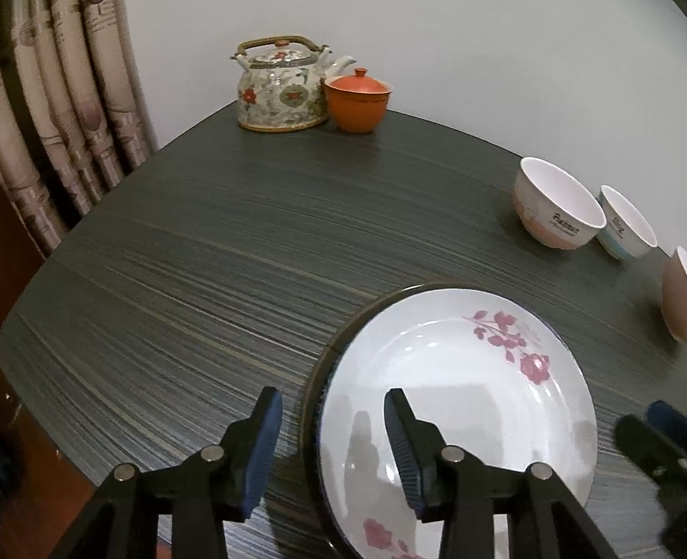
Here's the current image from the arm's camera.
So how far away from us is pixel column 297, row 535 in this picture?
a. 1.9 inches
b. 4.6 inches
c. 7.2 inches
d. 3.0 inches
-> b. 4.6 inches
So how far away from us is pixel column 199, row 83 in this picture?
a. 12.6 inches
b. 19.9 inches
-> b. 19.9 inches
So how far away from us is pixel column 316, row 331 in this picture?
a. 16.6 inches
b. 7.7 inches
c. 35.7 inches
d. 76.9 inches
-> b. 7.7 inches
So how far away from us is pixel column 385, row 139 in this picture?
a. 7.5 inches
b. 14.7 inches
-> b. 14.7 inches
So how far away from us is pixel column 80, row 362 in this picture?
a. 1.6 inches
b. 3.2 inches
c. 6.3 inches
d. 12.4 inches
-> c. 6.3 inches
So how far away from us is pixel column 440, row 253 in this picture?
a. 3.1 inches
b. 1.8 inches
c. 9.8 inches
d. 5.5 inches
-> c. 9.8 inches
